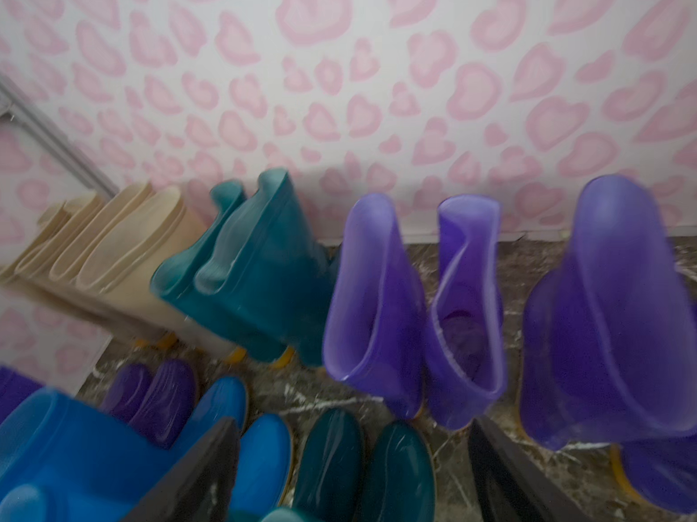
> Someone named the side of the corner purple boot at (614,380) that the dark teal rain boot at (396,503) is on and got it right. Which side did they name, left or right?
Left.
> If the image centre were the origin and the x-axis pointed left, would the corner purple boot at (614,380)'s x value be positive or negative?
Negative.
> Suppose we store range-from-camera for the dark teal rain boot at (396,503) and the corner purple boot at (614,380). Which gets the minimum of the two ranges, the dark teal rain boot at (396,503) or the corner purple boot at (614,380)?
The corner purple boot.
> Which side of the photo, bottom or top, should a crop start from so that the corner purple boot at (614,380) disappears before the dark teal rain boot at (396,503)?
Top.
